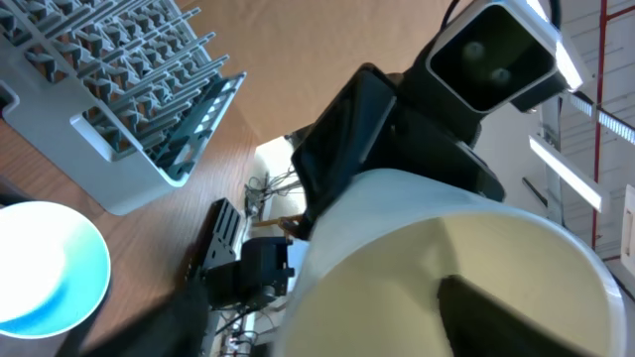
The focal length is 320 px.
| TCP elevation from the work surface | 329mm |
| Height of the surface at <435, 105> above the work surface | 393mm |
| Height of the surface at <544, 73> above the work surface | 438mm |
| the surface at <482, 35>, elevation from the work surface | 419mm |
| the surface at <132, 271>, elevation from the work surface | 0mm |
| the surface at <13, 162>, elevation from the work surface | 0mm |
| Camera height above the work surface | 364mm |
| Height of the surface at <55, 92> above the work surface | 69mm |
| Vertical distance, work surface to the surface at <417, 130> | 379mm |
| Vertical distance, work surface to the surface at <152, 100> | 24mm |
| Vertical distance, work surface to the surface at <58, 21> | 35mm |
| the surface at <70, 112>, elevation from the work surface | 65mm |
